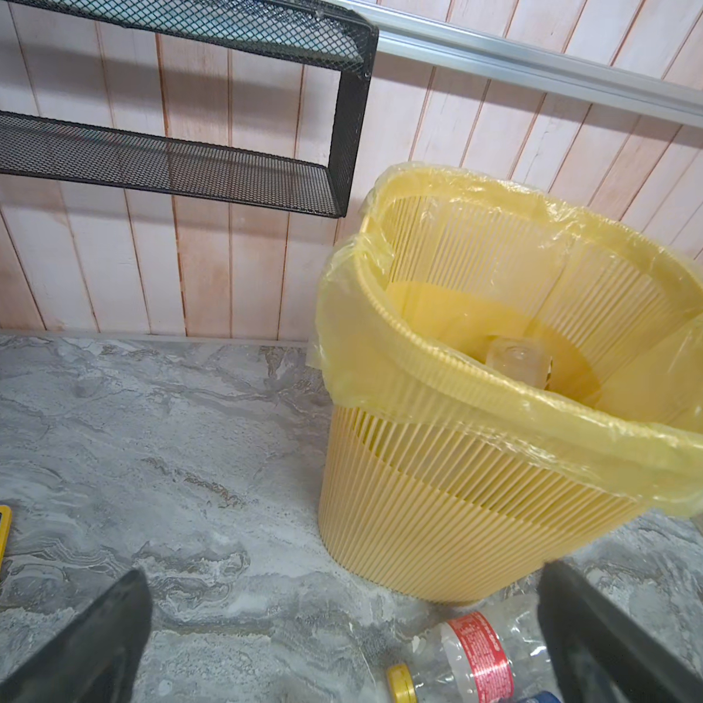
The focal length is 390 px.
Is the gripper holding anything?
No, its fingers are apart with nothing gripped between them.
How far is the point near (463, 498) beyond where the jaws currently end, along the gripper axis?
4.7 inches.
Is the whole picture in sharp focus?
No, the dark gripper fingers at the bottom are blurry while most of the scene behind them is fairly clear.
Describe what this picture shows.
A yellow ribbed trash can lined with a yellow plastic bag stands on a grey marbled surface, with a clear plastic bottle lying in front of it and a black mesh shelf against a wood-panelled wall behind.
